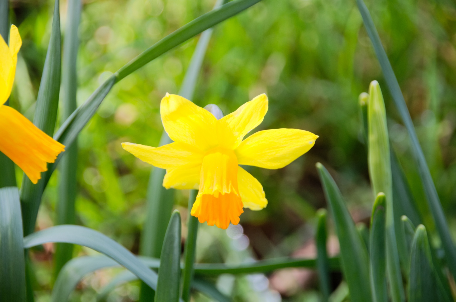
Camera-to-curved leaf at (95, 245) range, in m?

0.13 metres.

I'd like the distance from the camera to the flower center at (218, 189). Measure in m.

0.12 metres.

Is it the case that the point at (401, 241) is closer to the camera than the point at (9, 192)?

Nope.

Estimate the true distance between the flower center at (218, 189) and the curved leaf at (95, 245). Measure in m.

0.05 metres.

